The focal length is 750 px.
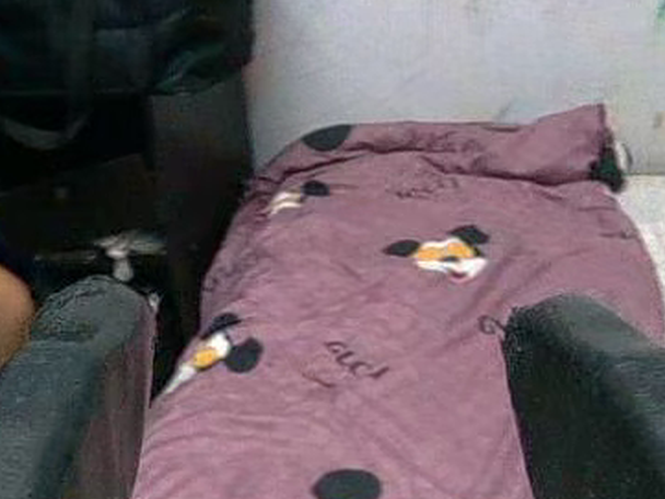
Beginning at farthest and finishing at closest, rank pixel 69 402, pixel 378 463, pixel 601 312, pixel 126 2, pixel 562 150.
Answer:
pixel 562 150, pixel 126 2, pixel 378 463, pixel 601 312, pixel 69 402

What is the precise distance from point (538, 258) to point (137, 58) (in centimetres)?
54.4

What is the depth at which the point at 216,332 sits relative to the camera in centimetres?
84.1

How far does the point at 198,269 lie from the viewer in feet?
3.748

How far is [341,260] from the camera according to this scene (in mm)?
946

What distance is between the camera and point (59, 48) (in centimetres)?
91.0

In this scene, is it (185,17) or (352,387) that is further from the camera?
(185,17)

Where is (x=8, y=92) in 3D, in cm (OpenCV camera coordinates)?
(-41.9, -20.2, 94.3)

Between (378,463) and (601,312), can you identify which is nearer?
(601,312)

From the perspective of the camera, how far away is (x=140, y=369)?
0.298 feet

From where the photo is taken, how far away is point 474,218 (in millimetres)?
1018

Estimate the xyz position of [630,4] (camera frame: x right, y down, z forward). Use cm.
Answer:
(43.0, -35.3, 114.4)

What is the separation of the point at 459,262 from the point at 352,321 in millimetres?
173

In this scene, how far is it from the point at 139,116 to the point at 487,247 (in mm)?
481

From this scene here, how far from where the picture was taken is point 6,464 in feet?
0.189

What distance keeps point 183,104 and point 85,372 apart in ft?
3.407

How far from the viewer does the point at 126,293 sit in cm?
9.2

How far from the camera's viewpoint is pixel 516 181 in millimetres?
1101

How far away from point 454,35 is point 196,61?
0.455 metres

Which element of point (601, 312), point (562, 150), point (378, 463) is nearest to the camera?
point (601, 312)

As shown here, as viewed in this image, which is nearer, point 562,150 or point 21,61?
point 21,61

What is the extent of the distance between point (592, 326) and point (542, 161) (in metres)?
1.049

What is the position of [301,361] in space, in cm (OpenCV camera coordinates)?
(-3.3, 11.7, 76.9)
